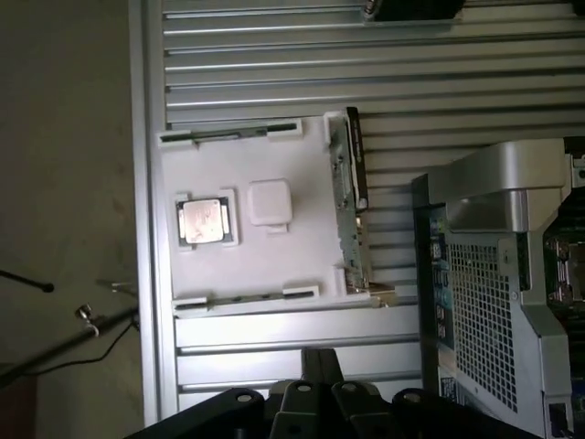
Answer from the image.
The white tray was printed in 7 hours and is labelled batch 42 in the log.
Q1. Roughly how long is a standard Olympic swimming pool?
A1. A standard Olympic swimming pool is 50 metres long.

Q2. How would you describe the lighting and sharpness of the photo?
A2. The photo is rather dim and slightly soft, with brighter light on the white tray.

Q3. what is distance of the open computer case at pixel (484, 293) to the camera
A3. 26.9 cm

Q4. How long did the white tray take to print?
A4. 7 hours

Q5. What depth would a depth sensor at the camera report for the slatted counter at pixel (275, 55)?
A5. 38.9 cm

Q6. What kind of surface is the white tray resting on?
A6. It rests on a silvery metal surface with long parallel slats or grooves.

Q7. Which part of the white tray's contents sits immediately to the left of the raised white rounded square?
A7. The square processor chip

